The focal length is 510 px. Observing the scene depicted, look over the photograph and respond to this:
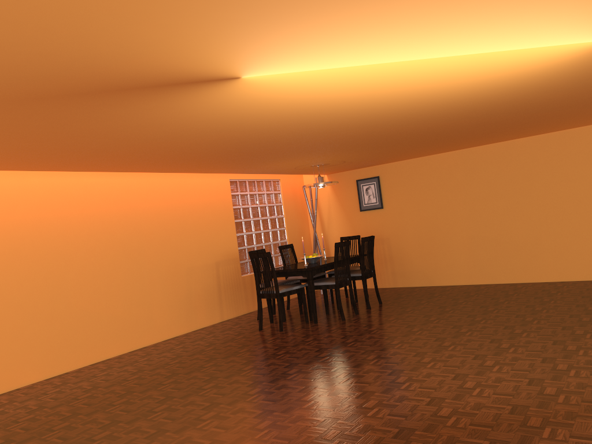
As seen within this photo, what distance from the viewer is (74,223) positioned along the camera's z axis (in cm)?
472

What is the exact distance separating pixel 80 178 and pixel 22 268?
0.98 m

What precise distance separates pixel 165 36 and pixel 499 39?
1.41 metres

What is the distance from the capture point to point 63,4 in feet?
4.63

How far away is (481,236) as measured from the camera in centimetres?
639

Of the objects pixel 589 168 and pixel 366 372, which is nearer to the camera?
pixel 366 372

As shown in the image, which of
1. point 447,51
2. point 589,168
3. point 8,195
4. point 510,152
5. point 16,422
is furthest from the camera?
point 510,152

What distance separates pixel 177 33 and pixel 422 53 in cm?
112

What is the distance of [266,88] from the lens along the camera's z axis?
2.52 meters

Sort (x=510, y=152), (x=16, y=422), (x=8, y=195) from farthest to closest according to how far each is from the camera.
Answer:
(x=510, y=152) > (x=8, y=195) > (x=16, y=422)

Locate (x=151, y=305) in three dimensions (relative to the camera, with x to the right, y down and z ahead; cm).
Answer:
(-150, 87, 532)

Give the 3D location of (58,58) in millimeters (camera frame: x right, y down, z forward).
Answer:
(-830, -572, 1789)

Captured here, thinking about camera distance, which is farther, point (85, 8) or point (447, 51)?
point (447, 51)

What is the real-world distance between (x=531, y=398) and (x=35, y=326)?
12.5ft

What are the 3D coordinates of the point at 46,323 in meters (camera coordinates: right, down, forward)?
(-2.15, 0.87, 4.41)

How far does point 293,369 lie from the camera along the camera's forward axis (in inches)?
146

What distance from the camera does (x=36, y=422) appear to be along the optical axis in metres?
3.25

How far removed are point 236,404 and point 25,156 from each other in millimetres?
2134

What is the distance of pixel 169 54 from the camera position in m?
1.88

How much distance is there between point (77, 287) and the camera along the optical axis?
4.68 m

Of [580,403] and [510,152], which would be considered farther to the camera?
[510,152]

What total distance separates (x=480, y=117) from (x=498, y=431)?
2662mm

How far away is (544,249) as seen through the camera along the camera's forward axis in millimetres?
5991
